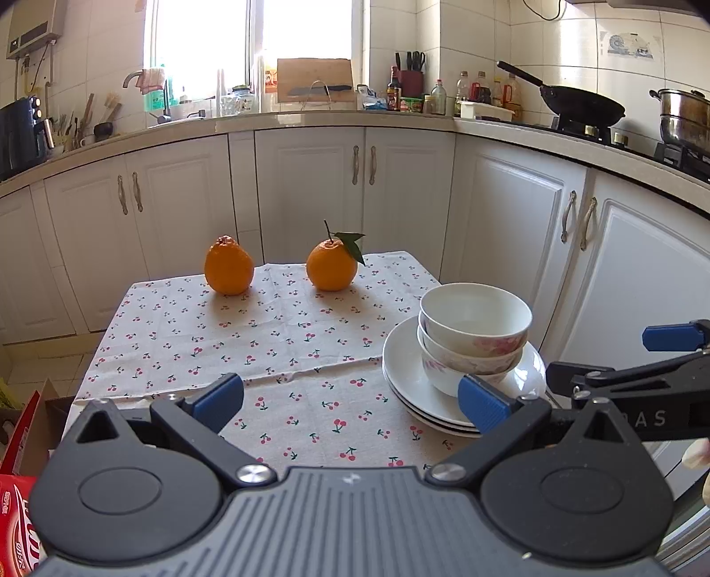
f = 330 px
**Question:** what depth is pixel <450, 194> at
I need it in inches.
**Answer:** 49.8 in

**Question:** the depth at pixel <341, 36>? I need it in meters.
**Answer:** 1.287 m

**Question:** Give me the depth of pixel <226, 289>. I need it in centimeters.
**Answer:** 49.7 cm

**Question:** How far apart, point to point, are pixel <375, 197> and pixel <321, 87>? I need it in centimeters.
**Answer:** 62.3 cm

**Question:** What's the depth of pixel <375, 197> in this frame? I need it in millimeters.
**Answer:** 1190 mm

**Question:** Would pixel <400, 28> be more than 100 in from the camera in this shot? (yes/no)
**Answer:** no

